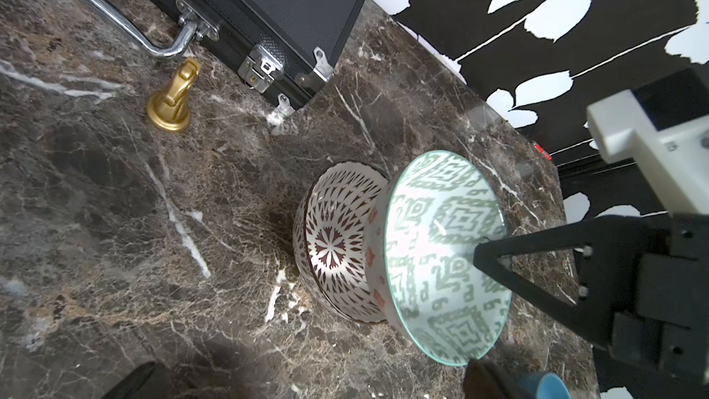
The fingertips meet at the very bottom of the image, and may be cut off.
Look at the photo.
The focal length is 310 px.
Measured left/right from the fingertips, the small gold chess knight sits 4 inches to the left.
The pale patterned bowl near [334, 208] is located 4 inches from the end effector's fingertips.
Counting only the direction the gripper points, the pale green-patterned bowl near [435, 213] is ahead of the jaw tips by 6 inches.
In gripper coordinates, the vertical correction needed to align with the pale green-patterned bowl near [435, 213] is 1 inch down.
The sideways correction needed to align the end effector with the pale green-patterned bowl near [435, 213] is 4 inches to the right.
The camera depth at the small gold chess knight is 8 inches.
